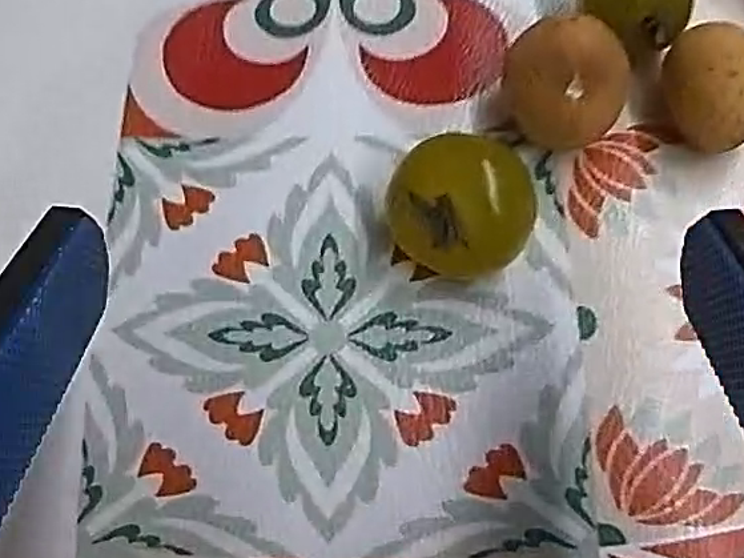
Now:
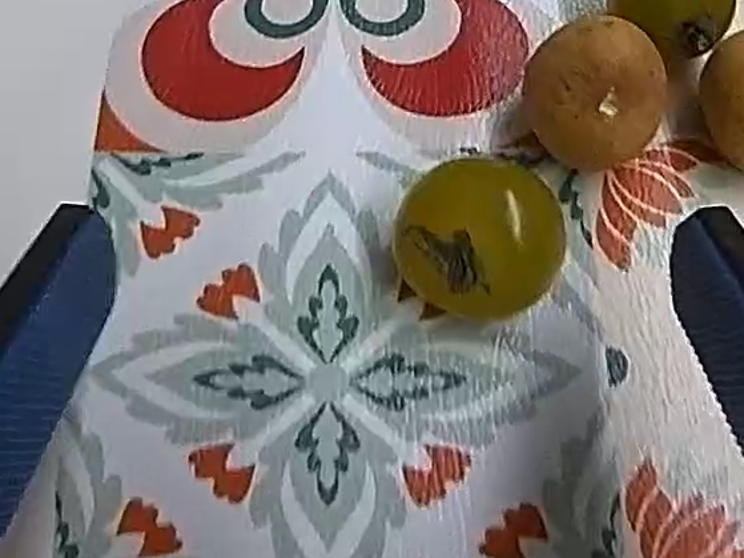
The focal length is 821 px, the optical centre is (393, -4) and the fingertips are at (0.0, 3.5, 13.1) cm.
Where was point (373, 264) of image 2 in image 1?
[369, 232]
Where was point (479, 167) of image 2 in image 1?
[460, 142]
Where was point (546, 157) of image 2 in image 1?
[524, 140]
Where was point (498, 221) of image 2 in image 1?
[476, 189]
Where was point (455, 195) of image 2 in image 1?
[438, 166]
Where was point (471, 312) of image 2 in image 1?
[456, 272]
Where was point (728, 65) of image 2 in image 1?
[686, 56]
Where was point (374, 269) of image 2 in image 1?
[370, 237]
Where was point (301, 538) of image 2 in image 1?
[303, 476]
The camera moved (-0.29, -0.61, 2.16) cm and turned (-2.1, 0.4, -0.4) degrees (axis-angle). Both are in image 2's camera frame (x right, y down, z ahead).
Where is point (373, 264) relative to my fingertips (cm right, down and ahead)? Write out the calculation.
In image 1: (369, 232)
Lens distortion: small
Corrected for the turn = (369, 232) rotated by (2.1, -0.4, 0.4) degrees = (362, 200)
Disparity in y = 200 − 264 = -64 px
Pixels from centre = 200 − (-4) = 204 px
Depth = (focal length × move down − pixels from centre × move ahead) / disparity = (821 × (-0.61) − 204 × 2.16) / (-64) = (-500.81 − 440.64) / (-64) = -941.45 / (-64) = 14.7 cm
Right of the camera ≈ -0.4 cm
Down from the camera ≈ 5.0 cm
From the fingertips = (right, down, depth) − fingertips = (-0.4, 5.0, 14.7) − (0.0, 3.5, 13.1) = (-0.4, 1.5, 1.6) cm
Between the fingers? no
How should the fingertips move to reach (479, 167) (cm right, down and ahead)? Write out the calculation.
In image 1: (460, 142)
Lens distortion: small
Corrected for the turn = (460, 142) rotated by (2.1, -0.4, 0.4) degrees = (453, 112)
Disparity in y = 112 − 167 = -55 px
Pixels from centre = 112 − (-4) = 116 px
Depth = (focal length × move down − pixels from centre × move ahead) / disparity = (821 × (-0.61) − 116 × 2.16) / (-55) = (-500.81 − 250.56) / (-55) = -751.37 / (-55) = 13.7 cm
Right of the camera = (x − centre x) × depth / focal length = (479 − 393) × 13.7 / 821 = 1.4 cm
Down from the camera = (y − centre y) × depth / focal length = (167 − (-4)) × 13.7 / 821 = 2.9 cm
From the fingertips = (right, down, depth) − fingertips = (1.4, 2.9, 13.7) − (0.0, 3.5, 13.1) = (1.4, -0.6, 0.6) cm
Between the fingers? maybe
